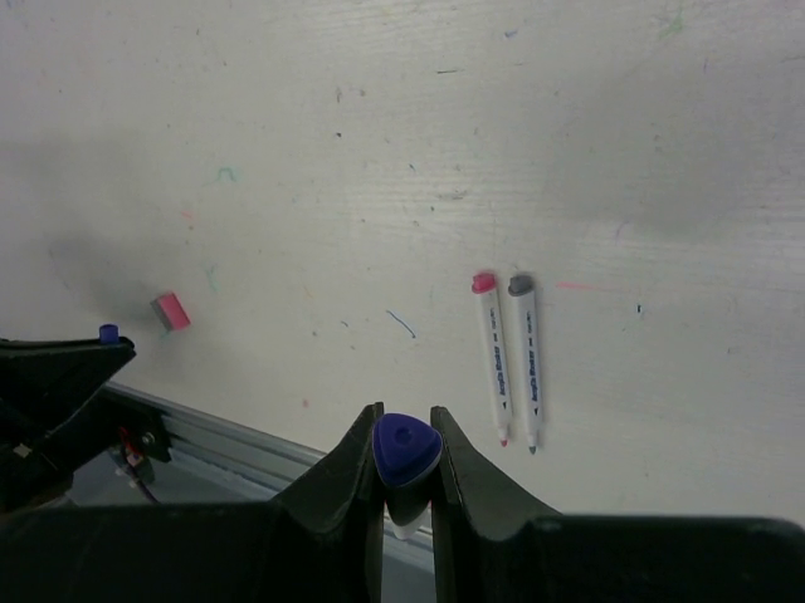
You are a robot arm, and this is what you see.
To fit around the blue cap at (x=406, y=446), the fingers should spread 0.5 inches.
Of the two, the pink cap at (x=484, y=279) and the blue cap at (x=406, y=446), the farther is the pink cap.
